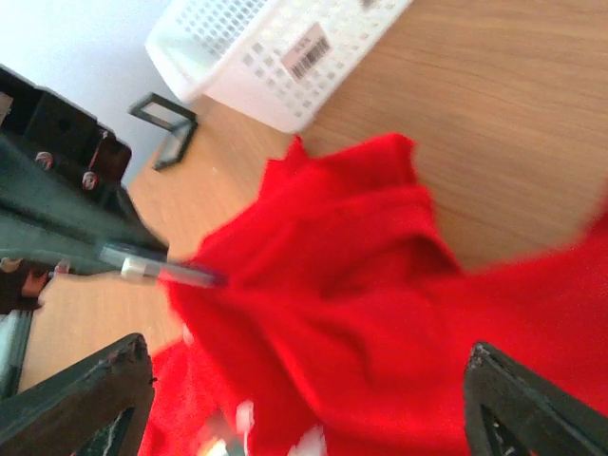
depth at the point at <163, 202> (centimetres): 48.2
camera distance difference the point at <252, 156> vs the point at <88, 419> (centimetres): 31.0
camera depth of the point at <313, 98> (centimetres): 31.5
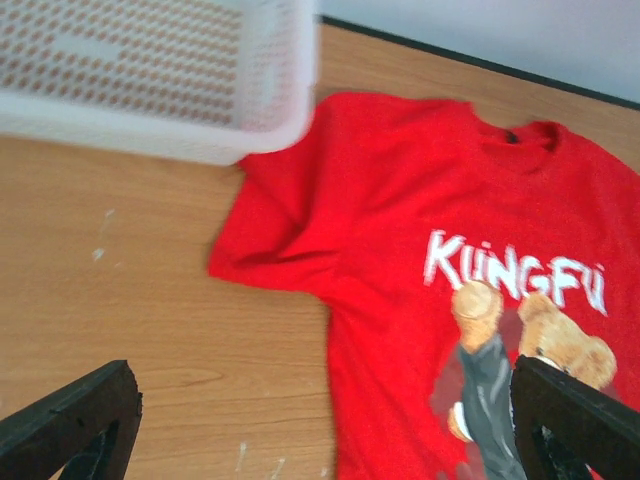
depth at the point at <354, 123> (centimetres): 39.2
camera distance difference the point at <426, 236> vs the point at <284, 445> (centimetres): 9.3
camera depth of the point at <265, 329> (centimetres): 32.2
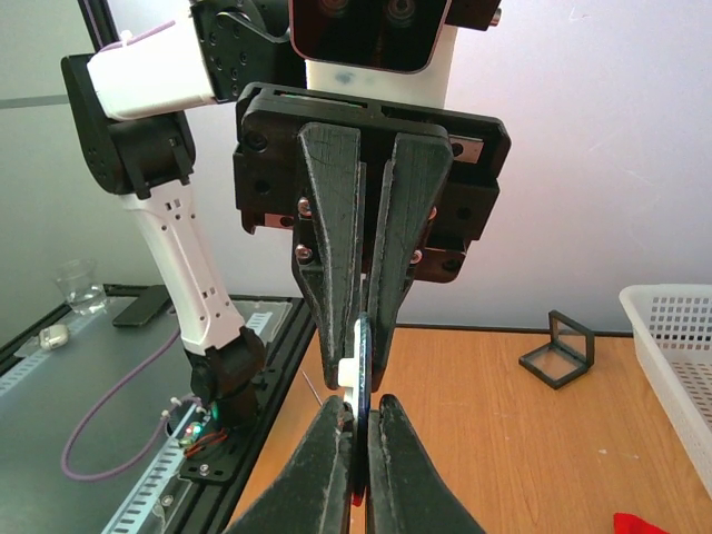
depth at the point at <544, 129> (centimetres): 63.5
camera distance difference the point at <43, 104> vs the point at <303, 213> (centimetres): 66.3
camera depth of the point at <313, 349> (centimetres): 72.9
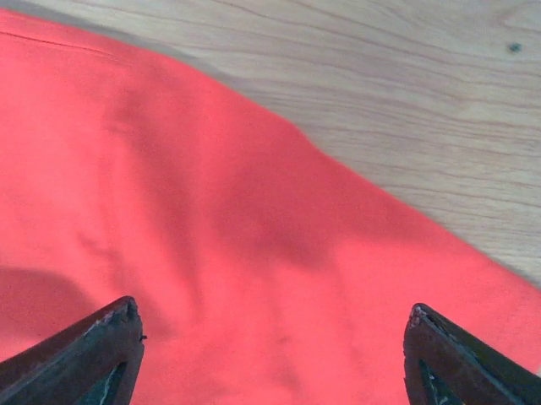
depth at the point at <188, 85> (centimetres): 12.8
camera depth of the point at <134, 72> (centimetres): 12.6
